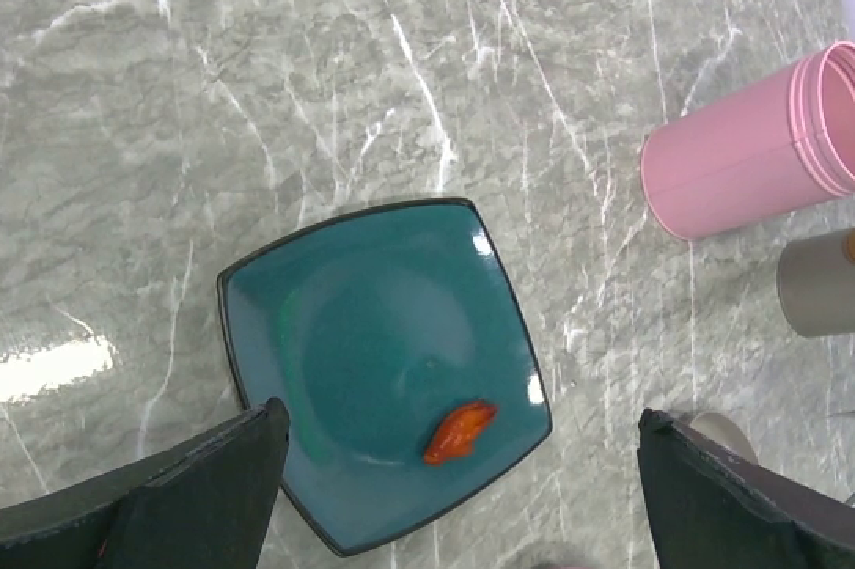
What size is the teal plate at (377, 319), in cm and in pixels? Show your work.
True size ≈ 18.5 cm
Edges: (325, 223), (447, 509)
Size in the image = √((447 - 325)² + (509 - 223)²) = 311 px
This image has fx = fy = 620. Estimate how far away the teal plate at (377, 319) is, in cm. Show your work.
Depth = focal length · true size / size in the image = 620 · 18.5 / 311 = 36.9 cm
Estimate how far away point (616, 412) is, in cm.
48.8
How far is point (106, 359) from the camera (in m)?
0.30
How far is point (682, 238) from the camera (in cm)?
54.5
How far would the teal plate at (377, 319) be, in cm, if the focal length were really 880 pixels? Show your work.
Depth = focal length · true size / size in the image = 880 · 18.5 / 311 = 52.3 cm
